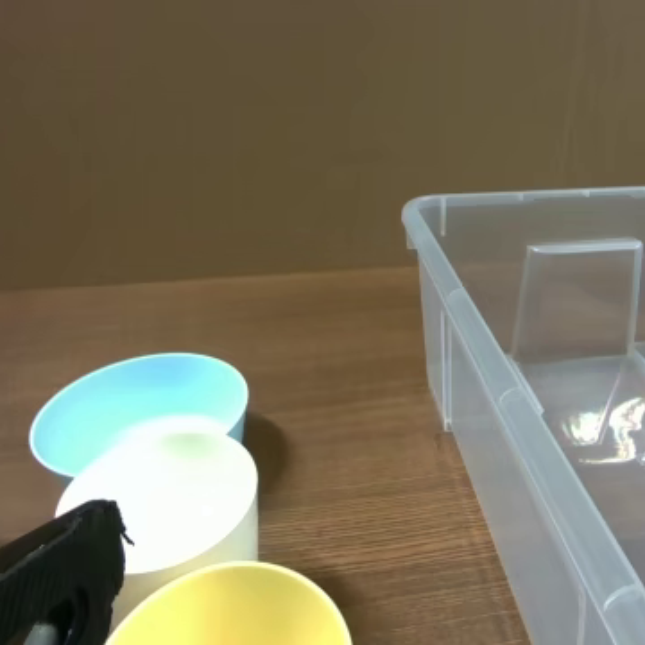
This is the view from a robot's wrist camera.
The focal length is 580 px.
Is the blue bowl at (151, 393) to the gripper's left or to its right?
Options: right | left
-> left
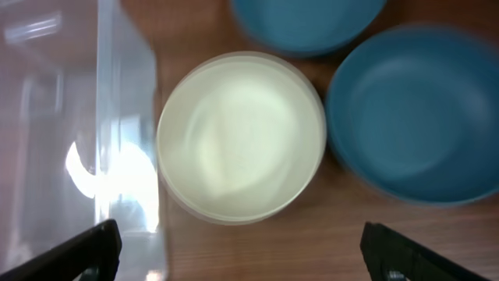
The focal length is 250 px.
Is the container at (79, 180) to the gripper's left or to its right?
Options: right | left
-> left
